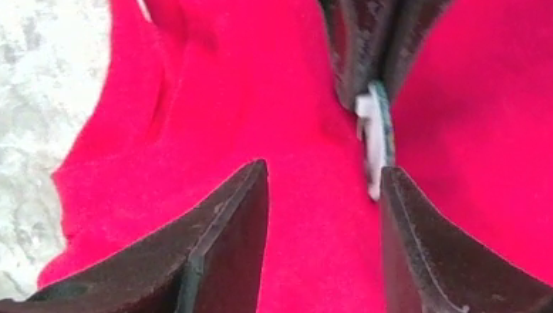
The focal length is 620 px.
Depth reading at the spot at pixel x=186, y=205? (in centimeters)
25.0 cm
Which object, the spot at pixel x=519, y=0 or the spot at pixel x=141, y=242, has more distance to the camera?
the spot at pixel x=519, y=0
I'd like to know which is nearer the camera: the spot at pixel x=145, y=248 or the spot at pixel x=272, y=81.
the spot at pixel x=145, y=248
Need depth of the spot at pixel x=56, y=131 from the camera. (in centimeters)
27.3 cm
